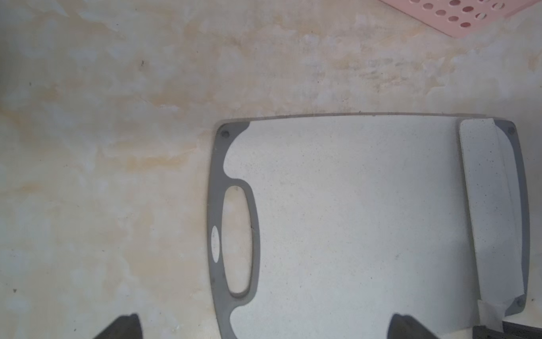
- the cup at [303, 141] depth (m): cup not found
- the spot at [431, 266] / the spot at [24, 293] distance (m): 0.360
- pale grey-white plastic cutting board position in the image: [340, 229]
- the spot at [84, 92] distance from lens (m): 0.203
